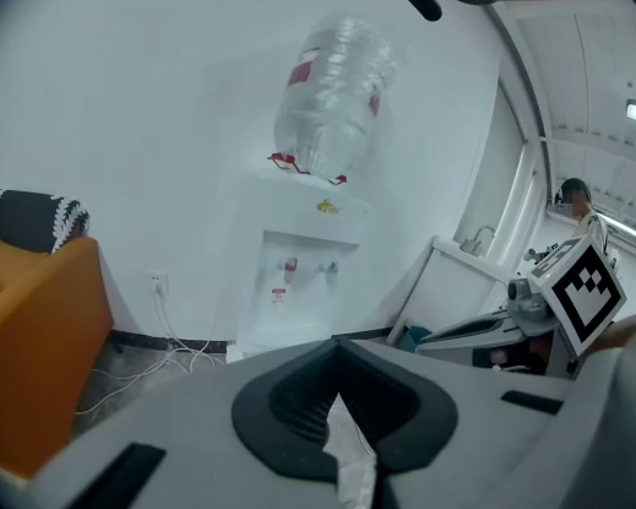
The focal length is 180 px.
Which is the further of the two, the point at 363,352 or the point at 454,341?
the point at 454,341

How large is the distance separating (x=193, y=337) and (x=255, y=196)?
77.3 cm

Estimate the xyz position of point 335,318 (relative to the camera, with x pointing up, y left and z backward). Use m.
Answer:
(-0.206, -0.053, -0.578)

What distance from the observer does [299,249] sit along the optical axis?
0.432m

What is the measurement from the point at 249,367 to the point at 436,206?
112.6 cm

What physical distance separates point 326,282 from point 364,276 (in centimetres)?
45.7

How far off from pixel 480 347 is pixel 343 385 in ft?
0.378

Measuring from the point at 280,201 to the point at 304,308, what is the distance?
30.9 cm

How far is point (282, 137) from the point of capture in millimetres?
383

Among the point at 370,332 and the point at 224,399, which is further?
the point at 370,332

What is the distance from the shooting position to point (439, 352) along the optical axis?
0.135 metres

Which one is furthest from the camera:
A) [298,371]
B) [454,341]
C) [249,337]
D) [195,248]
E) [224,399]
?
[195,248]

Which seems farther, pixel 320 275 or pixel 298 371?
pixel 320 275

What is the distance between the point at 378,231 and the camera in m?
0.823

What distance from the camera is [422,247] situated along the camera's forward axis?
984 mm

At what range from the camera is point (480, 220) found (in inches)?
55.02

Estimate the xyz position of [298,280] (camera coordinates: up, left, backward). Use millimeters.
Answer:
(-65, 50, -468)

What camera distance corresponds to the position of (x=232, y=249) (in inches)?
25.10

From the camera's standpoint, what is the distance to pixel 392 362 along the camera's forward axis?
73 mm

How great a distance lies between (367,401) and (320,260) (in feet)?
1.319

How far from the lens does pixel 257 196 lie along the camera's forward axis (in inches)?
12.50

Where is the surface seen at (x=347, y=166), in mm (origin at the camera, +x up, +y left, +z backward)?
(231, -74, -451)

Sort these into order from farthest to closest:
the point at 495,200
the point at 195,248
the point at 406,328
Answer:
the point at 495,200 → the point at 406,328 → the point at 195,248
